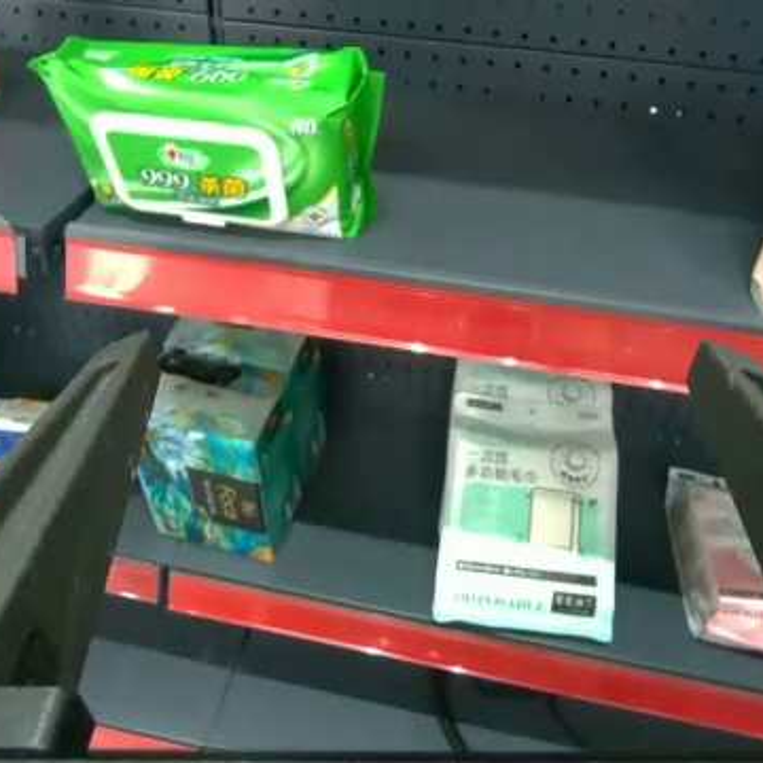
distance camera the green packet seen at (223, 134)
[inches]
14.9 in

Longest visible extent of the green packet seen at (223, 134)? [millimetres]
175 mm

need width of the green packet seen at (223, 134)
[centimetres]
10.3 cm

